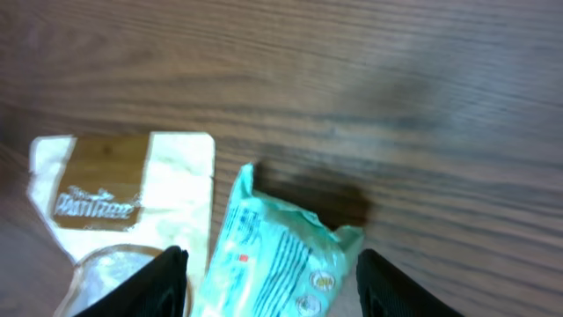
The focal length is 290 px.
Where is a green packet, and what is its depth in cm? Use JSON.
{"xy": [282, 261], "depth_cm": 14.3}
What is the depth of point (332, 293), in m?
0.14
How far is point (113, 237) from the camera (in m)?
0.18
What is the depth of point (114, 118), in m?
0.22
